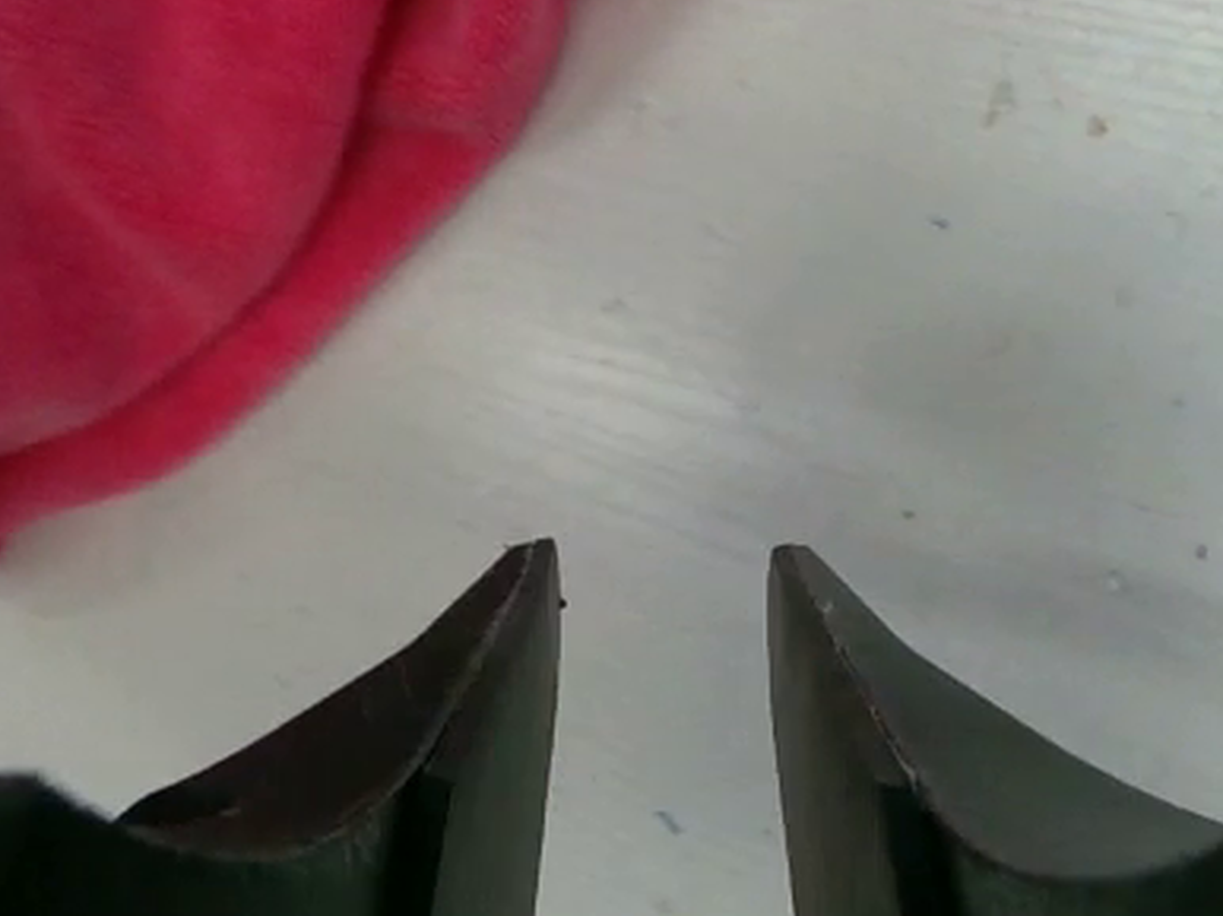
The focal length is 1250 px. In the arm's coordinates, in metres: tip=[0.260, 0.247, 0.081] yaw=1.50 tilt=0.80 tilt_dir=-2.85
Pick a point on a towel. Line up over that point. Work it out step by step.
Towel: at (52, 90)
Where the gripper would land: (802, 475)
Gap right in the image ≈ -0.102 m
Gap up in the image ≈ 0.062 m
Image right, in the arm's axes = (cos(yaw), sin(yaw)) = (cos(1.50), sin(1.50)) = (0.071, 0.997)
Image up, in the arm's axes = (-sin(yaw), cos(yaw)) = (-0.997, 0.071)
Move = gap right × image right + gap up × image up = -0.102 × (0.071, 0.997) + 0.062 × (-0.997, 0.071) = (-0.069, -0.097) m
New position = tip + move = (0.260, 0.247) + (-0.069, -0.097) = (0.191, 0.150) m
Length of the move = √((-0.069)² + (-0.097)²) = 0.119 m
Lined up before moving (within 0.02 m)? 0.119 ≥ 0.02, so no
